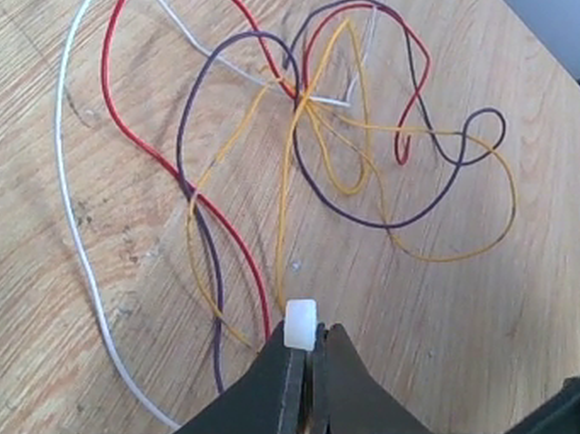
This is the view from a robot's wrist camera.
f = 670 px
Prompt: Need depth of the surface at x=216, y=417 from the camera.
a) 5.0 in
b) 7.1 in
c) 10.2 in
d) 3.5 in
Response: d

Prompt: i need the depth for the surface at x=347, y=305
a) 11.3 in
b) 2.8 in
c) 5.7 in
d) 1.4 in
Response: a

Prompt: What depth does the camera see the surface at x=210, y=278 at?
a) 9.7 in
b) 6.6 in
c) 4.4 in
Response: a

Prompt: Please tell me the depth of the surface at x=162, y=409 as seen from the camera.
a) 8.3 in
b) 14.7 in
Response: a

Prompt: What's the range from the camera to the surface at x=34, y=256?
a) 1.8 in
b) 3.9 in
c) 8.2 in
Response: c

Prompt: Would you say the surface at x=143, y=0 is behind the surface at x=565, y=60, depth-wise, from the camera's view?
a) No
b) Yes
Response: a

